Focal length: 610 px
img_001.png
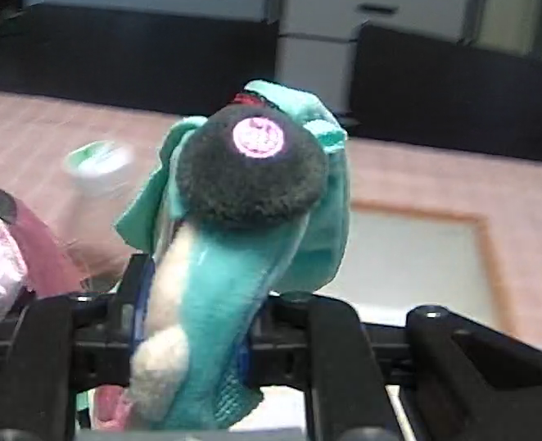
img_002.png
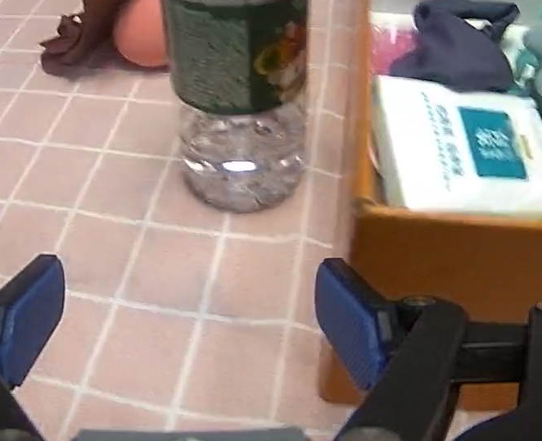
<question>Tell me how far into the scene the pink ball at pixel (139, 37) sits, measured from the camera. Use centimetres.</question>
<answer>35.7</answer>
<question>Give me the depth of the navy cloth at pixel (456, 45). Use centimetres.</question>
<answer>29.7</answer>
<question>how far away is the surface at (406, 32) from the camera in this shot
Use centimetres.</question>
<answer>40.5</answer>
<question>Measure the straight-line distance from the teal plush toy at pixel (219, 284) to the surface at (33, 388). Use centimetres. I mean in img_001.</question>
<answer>3.5</answer>
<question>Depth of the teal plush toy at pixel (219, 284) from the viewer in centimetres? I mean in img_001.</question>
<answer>9.6</answer>
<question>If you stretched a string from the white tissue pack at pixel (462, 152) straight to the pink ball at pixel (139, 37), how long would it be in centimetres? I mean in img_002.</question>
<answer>20.6</answer>
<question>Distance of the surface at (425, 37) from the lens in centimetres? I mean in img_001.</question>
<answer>89.7</answer>
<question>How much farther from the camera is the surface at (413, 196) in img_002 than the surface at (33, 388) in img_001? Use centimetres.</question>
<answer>18.7</answer>
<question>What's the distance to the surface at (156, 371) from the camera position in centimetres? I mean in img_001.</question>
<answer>9.2</answer>
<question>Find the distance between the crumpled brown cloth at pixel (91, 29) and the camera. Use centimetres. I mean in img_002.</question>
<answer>35.6</answer>
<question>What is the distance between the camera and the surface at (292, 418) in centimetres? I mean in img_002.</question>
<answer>23.5</answer>
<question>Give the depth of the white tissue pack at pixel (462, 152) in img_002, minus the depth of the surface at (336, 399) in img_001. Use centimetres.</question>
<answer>20.0</answer>
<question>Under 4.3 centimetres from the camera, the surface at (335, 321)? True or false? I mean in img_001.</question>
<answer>False.</answer>
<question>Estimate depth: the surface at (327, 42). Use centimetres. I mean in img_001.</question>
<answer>220.2</answer>
